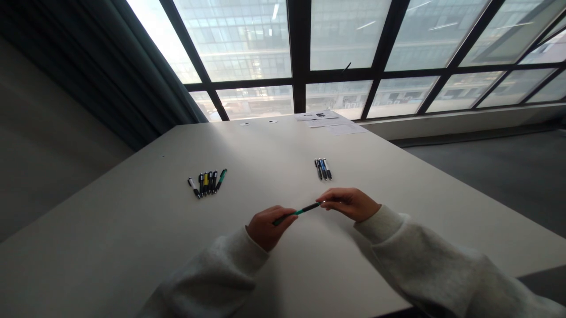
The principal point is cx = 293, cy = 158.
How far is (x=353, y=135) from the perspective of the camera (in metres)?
0.72

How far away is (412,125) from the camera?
162.1 cm

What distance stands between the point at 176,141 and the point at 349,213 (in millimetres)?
977

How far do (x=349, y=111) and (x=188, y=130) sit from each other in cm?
169.5

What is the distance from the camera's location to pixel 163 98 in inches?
42.58

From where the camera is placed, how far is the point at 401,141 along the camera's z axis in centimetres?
177.8

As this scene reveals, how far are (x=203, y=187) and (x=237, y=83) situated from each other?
1.27m

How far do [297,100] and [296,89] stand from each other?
124 mm

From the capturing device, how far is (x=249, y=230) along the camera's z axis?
0.827ft

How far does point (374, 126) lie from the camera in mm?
1593

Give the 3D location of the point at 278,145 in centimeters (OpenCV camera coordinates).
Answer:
(-7.6, -8.6, 67.9)

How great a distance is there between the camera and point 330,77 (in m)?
1.36

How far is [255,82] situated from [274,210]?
1.44 m

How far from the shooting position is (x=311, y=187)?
1.385 feet

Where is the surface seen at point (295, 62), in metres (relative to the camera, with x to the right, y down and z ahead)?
(0.010, -1.082, 1.160)

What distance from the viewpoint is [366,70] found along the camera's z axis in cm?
139.1

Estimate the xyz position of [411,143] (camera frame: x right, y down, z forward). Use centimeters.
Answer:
(151.4, -27.0, 177.7)
